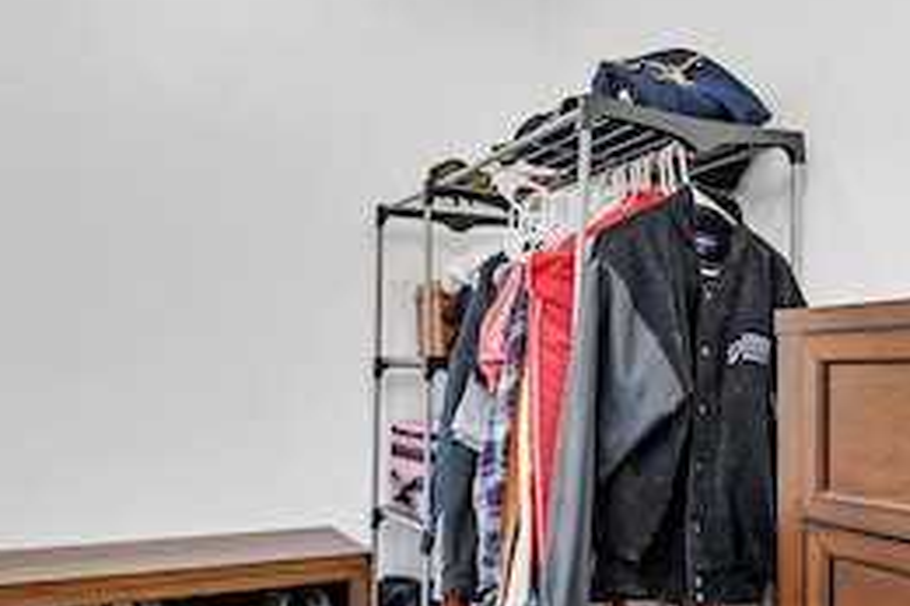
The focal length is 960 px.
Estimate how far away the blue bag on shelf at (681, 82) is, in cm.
183.0
